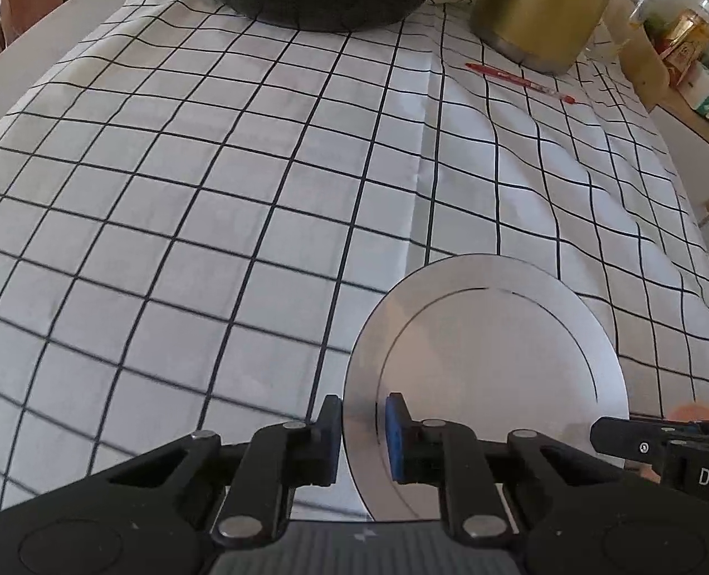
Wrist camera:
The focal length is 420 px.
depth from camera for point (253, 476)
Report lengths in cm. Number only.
7.3
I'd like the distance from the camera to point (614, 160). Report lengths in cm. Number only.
34.8
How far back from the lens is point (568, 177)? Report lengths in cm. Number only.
31.4
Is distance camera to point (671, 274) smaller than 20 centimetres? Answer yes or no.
No
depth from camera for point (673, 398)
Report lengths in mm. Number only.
233
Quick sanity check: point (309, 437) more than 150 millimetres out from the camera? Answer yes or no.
No
